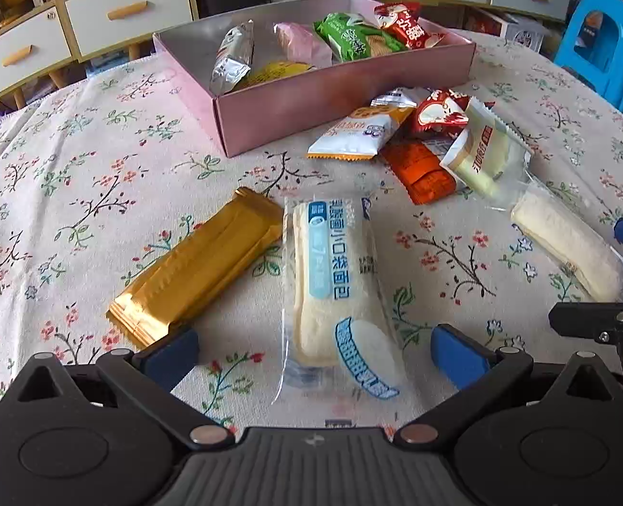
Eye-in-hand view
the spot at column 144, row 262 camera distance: 0.177m.
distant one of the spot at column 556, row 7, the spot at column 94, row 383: The spot at column 556, row 7.
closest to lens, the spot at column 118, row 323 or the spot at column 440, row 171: The spot at column 118, row 323.
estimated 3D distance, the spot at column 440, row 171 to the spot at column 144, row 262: 0.177m.
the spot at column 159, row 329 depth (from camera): 0.145m.
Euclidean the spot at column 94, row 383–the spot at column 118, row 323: 0.077m.
